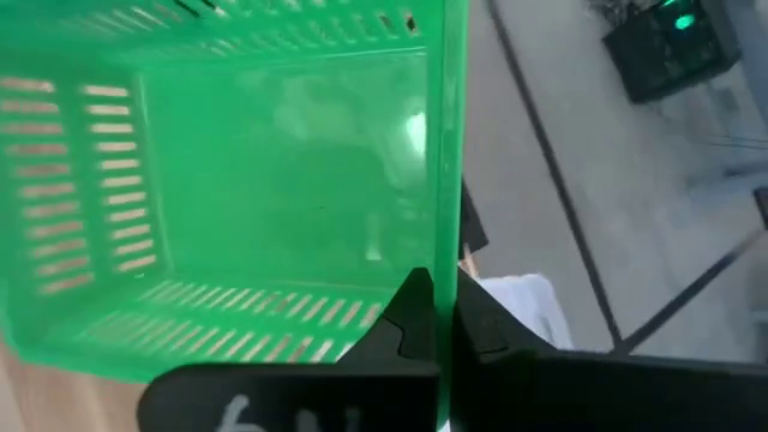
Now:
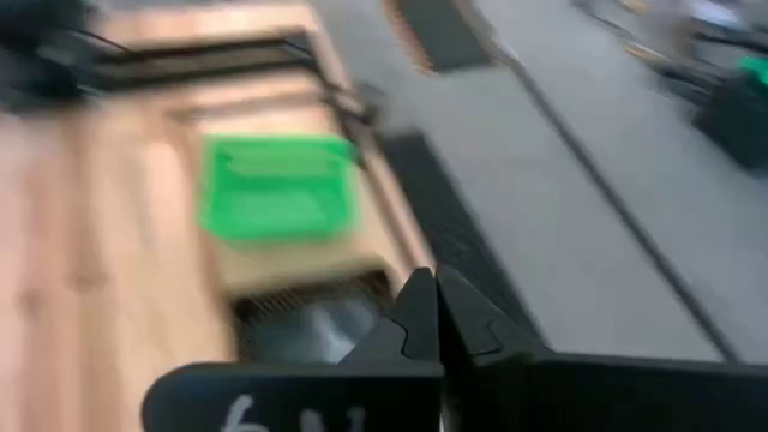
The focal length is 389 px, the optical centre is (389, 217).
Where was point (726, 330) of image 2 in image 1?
[587, 233]
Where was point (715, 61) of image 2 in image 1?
out of view
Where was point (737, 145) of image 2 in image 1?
[631, 77]
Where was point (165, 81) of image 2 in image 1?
out of view
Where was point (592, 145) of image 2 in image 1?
[521, 55]
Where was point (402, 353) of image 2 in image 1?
on the gripper
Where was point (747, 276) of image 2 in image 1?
[609, 192]
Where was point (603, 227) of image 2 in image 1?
[517, 138]
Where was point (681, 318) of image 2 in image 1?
[560, 223]
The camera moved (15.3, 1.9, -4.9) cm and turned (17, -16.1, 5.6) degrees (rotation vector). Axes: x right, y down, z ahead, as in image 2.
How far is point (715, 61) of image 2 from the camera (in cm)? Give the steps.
Match in image 1: out of view, so can't triangulate
Depth ≈ 247.7 cm
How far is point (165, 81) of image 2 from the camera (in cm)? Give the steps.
Match in image 1: out of view, so can't triangulate
Depth ≈ 58.0 cm
